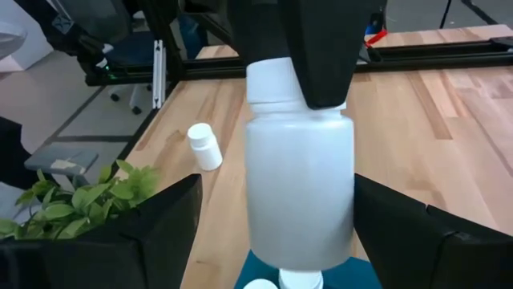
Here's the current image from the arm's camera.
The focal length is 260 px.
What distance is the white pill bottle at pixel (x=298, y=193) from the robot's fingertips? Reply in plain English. Distance from the claw tips to the white pill bottle at pixel (x=298, y=193) is estimated at 0.028 meters.
